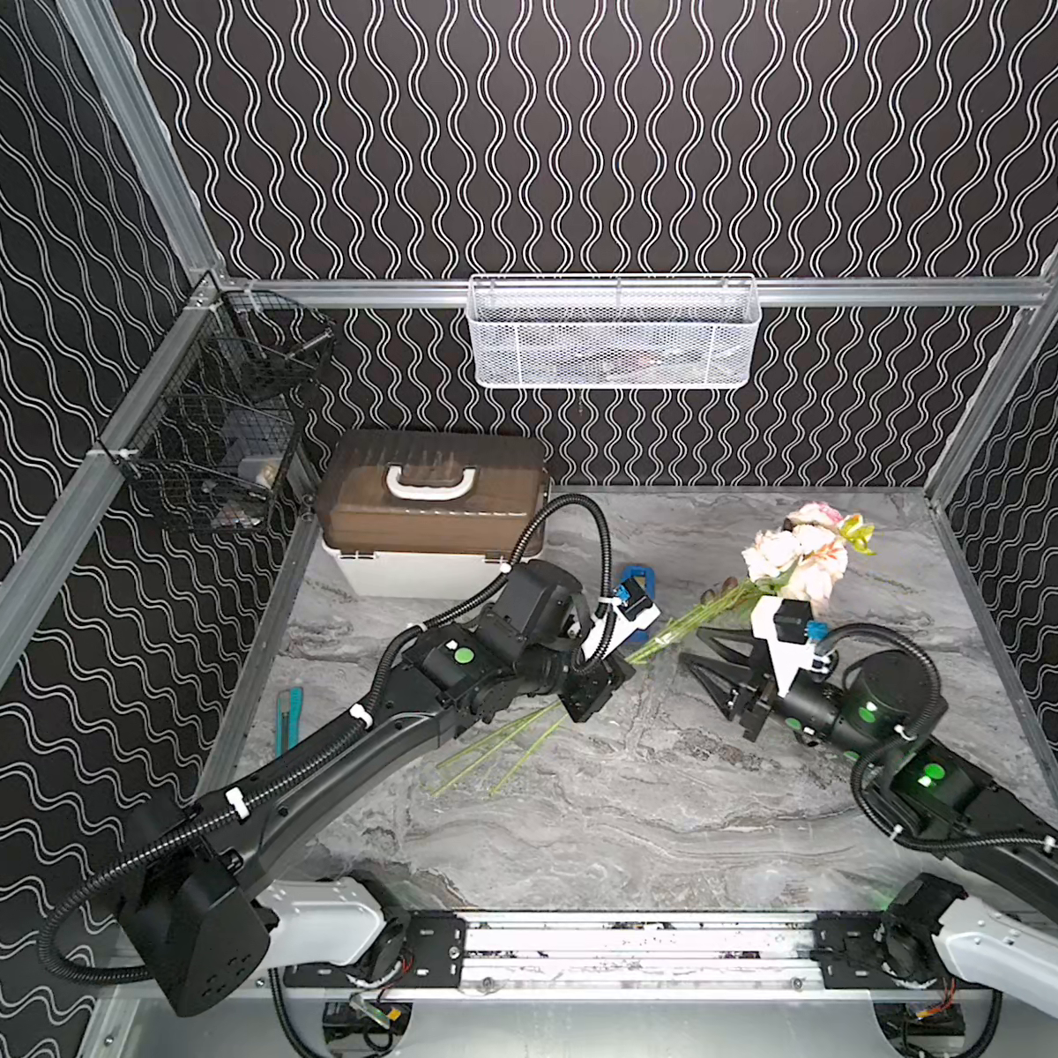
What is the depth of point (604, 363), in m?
0.909
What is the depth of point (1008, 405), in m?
1.069
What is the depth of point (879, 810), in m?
0.568
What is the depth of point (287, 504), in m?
1.193
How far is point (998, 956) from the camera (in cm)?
58.6
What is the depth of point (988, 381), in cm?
106.4
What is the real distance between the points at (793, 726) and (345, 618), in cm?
72.5
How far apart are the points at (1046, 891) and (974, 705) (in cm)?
51.1
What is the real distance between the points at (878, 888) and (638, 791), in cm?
31.2
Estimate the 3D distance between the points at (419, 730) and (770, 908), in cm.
54.0
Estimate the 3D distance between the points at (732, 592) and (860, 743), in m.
0.218
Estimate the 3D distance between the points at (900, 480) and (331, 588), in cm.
105.6
